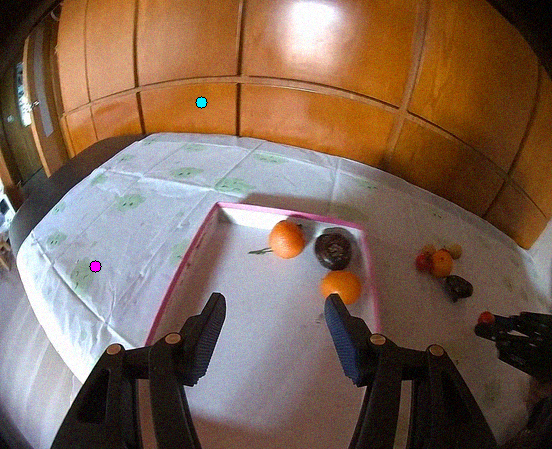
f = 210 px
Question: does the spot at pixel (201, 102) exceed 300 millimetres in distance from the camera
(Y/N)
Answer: Y

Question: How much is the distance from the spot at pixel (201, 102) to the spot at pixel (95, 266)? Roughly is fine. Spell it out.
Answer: Four hundred seventy-nine millimetres

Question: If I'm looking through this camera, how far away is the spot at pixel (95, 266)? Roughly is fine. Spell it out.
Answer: Two hundred two millimetres

